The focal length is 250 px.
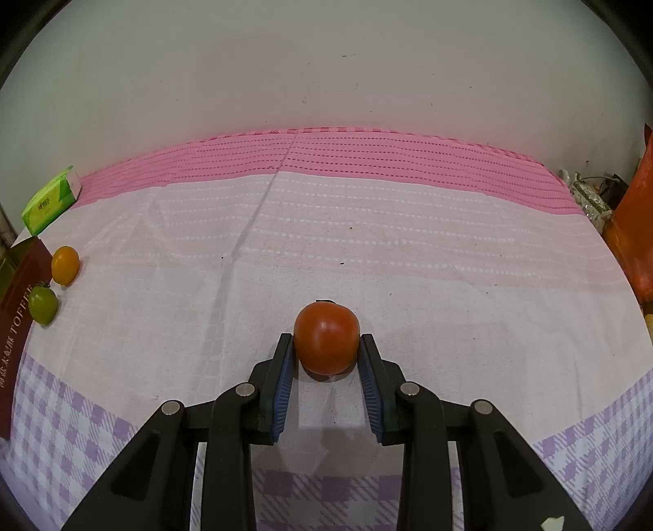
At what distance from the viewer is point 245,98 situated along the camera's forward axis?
0.970ft

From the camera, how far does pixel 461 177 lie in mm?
252

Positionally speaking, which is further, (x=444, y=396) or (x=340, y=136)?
(x=340, y=136)

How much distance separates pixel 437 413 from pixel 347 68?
0.39 meters

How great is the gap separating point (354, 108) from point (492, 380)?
1.203ft

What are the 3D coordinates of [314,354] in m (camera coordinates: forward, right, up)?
(0.104, -0.004, -0.033)

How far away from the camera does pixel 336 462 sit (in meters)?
0.09

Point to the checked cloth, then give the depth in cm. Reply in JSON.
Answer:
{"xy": [367, 229], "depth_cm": 18.6}

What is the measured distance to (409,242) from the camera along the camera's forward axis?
6.98 inches

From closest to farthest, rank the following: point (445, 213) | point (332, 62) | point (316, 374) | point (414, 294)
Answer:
point (316, 374)
point (414, 294)
point (445, 213)
point (332, 62)

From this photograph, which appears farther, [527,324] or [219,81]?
[219,81]

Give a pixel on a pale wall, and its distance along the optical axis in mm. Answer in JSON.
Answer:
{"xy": [327, 61], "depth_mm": 255}

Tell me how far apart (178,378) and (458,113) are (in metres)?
0.46

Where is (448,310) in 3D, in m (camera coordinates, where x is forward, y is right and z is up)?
(0.139, 0.075, -0.020)

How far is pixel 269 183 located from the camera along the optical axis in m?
0.23

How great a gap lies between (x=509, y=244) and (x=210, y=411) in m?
0.24

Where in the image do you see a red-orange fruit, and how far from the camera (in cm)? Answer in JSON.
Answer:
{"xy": [327, 341], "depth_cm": 10.3}

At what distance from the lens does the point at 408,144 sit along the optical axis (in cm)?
29.6

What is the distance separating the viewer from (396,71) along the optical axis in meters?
0.26

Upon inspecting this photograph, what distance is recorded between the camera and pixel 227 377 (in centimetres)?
11.4
